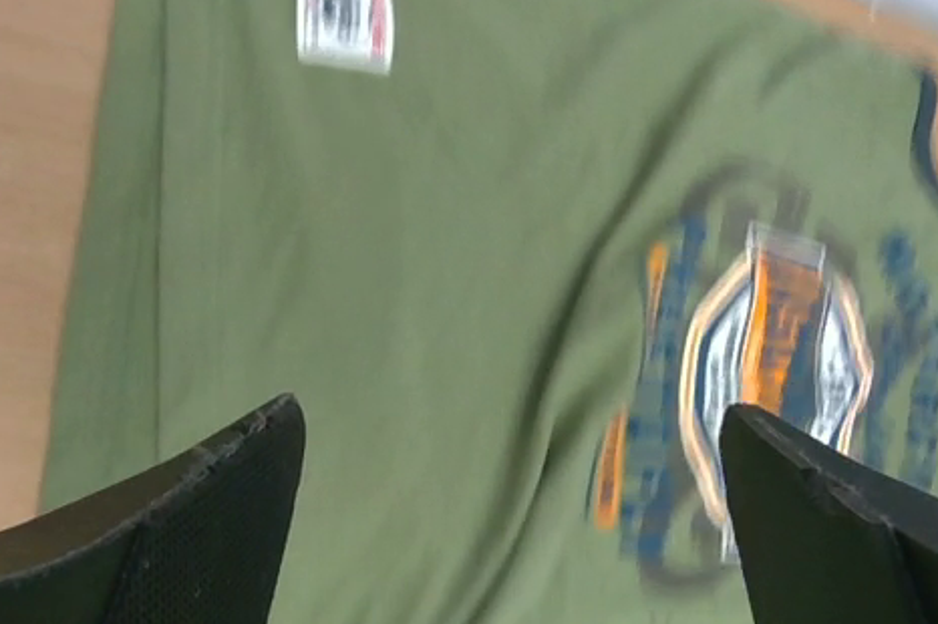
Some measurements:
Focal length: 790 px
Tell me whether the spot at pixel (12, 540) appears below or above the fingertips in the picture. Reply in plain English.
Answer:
The spot at pixel (12, 540) appears below the fingertips in the picture.
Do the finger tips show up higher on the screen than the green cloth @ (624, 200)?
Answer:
No.
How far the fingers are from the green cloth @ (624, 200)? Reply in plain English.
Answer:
The gap is 0.271 meters.
